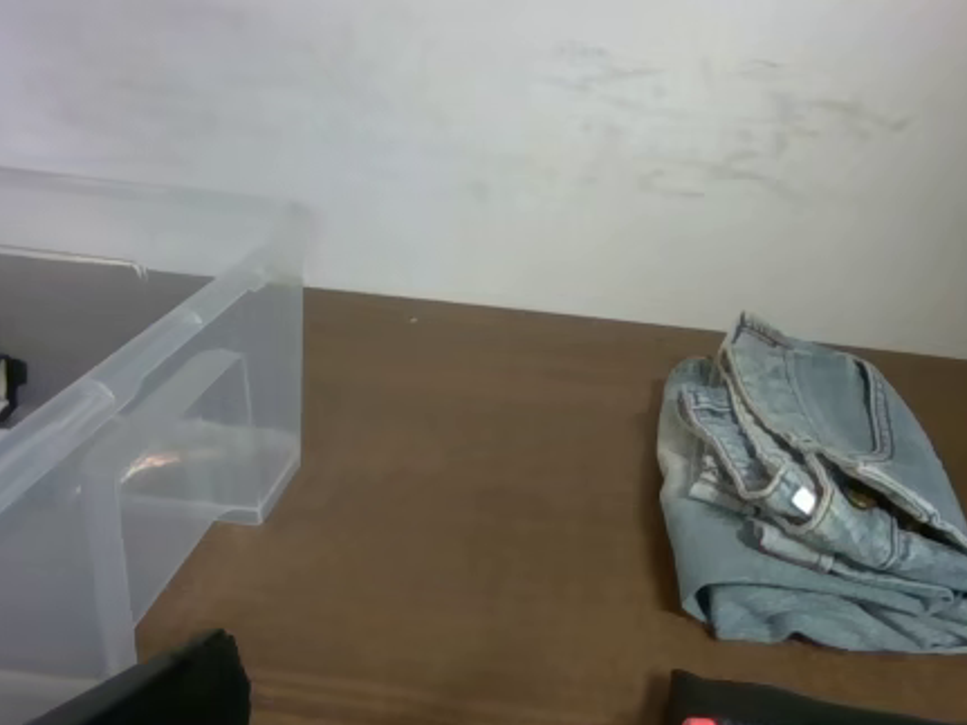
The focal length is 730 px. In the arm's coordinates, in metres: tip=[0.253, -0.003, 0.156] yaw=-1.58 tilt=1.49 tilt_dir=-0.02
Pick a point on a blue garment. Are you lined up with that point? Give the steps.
Blue garment: at (829, 551)
Spot straight below the gripper: below the picture
Error right in the picture ~ 0.119 m
Error up in the picture ~ 0.181 m
Picture right, in the arm's axes = (cos(yaw), sin(yaw)) = (cos(-1.58), sin(-1.58)) = (-0.009, -1.000)
Picture up, in the arm's axes = (-sin(yaw), cos(yaw)) = (1.000, -0.009)
Move = error right * picture right + error up * picture up = 0.119 * (-0.009, -1.000) + 0.181 * (1.000, -0.009) = (0.180, -0.121) m
Target = tip + move = (0.253, -0.003) + (0.180, -0.121) = (0.433, -0.124) m
Length of the move = sqrt(0.180**2 + (-0.121)**2) = 0.217 m
Lined up (within 0.02 m)? 0.217 >= 0.02, so no
